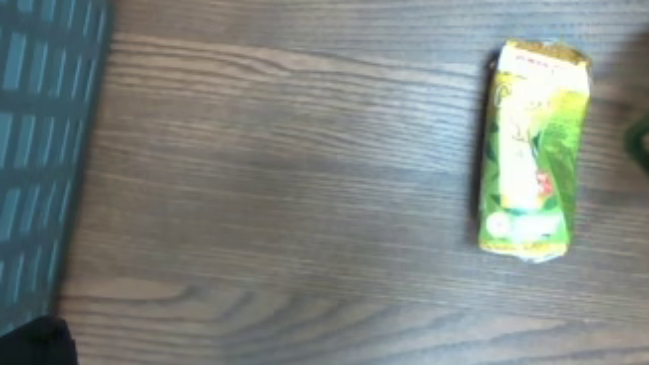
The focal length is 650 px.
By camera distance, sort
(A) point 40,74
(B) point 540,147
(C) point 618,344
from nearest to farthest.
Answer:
(A) point 40,74, (B) point 540,147, (C) point 618,344

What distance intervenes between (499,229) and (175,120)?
225 millimetres

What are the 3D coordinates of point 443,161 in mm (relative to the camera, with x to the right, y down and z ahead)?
(81, -14, 429)

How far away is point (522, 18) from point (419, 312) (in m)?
0.210

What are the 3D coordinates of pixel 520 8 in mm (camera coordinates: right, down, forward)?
(134, -118, 419)

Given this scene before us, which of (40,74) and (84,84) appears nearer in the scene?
(40,74)

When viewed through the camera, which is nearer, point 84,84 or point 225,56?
point 84,84

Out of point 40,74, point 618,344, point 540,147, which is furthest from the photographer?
point 618,344

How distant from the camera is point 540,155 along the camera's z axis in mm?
387

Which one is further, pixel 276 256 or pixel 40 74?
pixel 276 256

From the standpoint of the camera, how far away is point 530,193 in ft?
1.273

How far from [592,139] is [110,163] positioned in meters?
0.325

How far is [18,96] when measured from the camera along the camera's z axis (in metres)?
0.323

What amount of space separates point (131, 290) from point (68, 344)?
0.365m

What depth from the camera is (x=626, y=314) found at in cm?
42.1

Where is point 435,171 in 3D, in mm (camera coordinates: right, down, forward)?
(75, -7, 430)

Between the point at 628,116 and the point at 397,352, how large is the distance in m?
0.223

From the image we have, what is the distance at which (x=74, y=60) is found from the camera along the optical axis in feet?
1.258

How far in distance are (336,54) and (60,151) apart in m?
0.179

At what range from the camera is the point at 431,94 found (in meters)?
0.428

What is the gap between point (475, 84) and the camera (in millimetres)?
424

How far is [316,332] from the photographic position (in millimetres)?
442

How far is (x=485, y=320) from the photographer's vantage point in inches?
16.96
